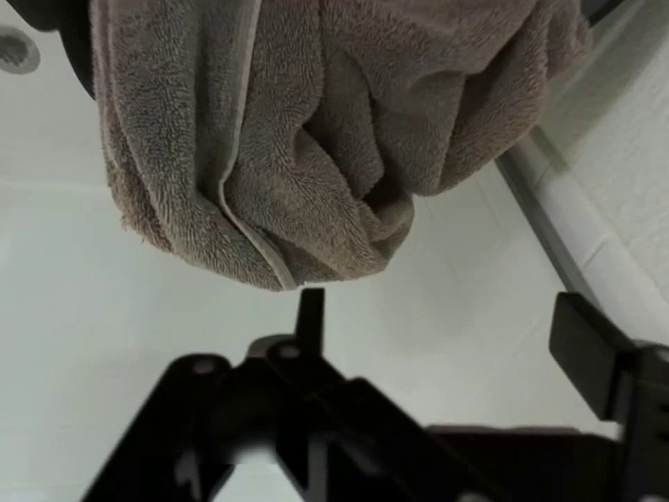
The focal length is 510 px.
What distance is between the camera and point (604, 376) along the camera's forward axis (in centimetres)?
13.3

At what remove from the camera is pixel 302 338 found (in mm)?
128

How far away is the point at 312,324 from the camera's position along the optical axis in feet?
0.449

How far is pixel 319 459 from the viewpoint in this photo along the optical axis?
101mm

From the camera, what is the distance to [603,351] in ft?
0.434

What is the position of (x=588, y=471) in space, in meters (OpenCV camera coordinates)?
(0.043, 0.037, 0.084)

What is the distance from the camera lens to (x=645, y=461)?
0.076 m

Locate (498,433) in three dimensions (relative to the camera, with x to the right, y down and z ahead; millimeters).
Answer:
(31, 34, 95)

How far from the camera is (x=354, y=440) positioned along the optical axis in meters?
0.086

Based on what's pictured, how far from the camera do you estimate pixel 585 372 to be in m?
0.143

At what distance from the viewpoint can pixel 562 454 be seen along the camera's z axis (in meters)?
0.089

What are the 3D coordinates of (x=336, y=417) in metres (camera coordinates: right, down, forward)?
(0.000, 0.029, 0.090)
